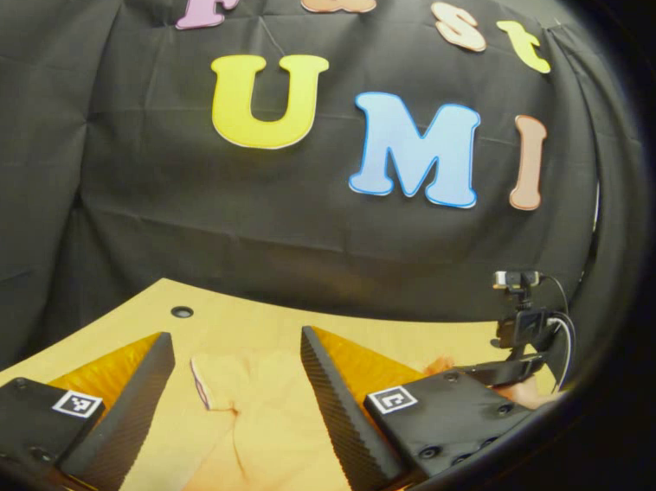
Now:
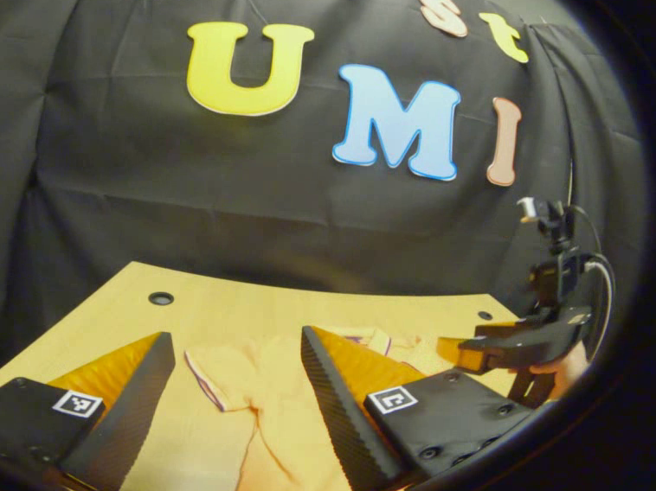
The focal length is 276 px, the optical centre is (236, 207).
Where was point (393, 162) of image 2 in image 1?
[409, 191]
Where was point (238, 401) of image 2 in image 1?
[223, 402]
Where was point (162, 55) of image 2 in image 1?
[189, 89]
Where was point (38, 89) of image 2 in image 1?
[81, 118]
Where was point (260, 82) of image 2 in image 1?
[278, 115]
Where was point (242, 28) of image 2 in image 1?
[260, 61]
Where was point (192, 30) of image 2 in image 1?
[215, 64]
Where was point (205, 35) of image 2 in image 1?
[227, 69]
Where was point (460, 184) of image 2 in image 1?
[481, 211]
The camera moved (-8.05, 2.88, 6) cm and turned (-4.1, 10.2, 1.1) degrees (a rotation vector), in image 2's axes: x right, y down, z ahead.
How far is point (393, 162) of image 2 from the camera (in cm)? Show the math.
Same point in image 1: (409, 191)
Lens distortion: too large to triangulate
Depth by eye: about 67.5 cm
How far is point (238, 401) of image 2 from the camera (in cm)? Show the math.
Same point in image 1: (223, 402)
Lens distortion: too large to triangulate
Depth by eye: about 31.0 cm
